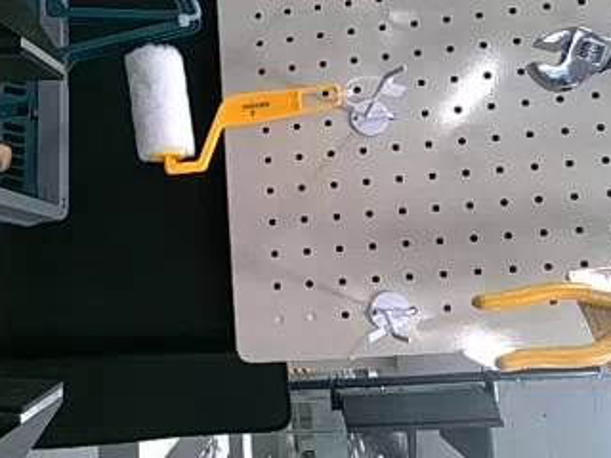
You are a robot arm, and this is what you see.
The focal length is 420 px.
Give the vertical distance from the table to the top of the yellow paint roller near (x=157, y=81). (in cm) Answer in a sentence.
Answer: It reaches 11.8cm.
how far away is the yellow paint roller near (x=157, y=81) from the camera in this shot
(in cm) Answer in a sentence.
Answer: Its depth is about 30.1cm.
